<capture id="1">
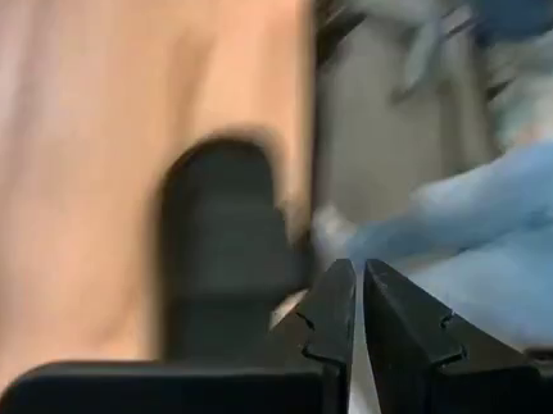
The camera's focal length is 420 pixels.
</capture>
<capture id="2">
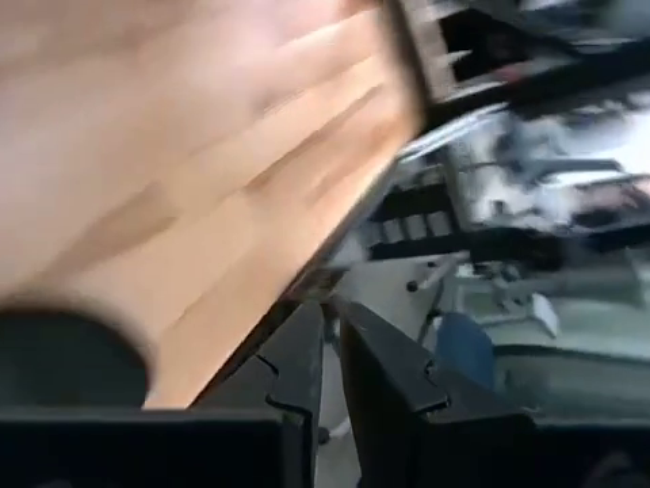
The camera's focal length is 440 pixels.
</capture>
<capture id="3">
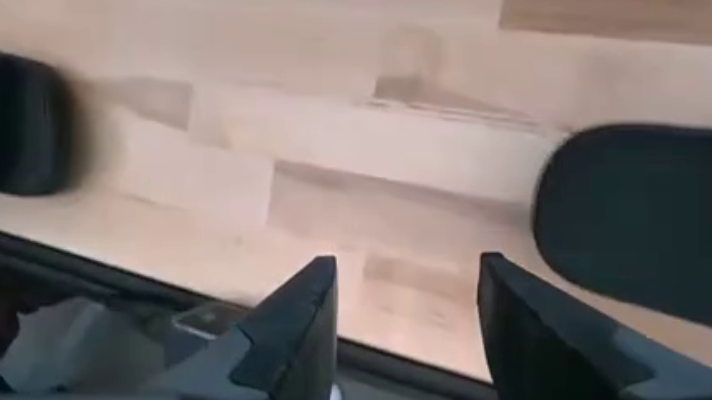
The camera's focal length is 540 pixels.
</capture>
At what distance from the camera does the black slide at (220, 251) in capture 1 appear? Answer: 30.5 cm or so.
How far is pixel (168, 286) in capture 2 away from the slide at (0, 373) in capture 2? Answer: I get 11.5 cm.
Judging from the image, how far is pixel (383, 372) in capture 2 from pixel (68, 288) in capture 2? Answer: Straight line: 23.3 cm.
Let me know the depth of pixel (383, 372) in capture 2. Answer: About 7.1 cm.
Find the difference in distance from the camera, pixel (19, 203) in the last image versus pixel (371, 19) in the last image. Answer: Looks like 11.0 cm.
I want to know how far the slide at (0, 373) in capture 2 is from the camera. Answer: The depth is 19.8 cm.
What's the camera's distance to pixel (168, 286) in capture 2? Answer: About 29.9 cm from the camera.
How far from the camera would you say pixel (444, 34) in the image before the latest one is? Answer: 66.7 cm.
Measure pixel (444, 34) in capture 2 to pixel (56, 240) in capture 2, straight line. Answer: That's roughly 62.3 cm.
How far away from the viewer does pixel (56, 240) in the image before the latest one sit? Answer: Estimated at 24.0 cm.
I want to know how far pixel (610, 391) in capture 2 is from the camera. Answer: It's roughly 182.2 cm from the lens.
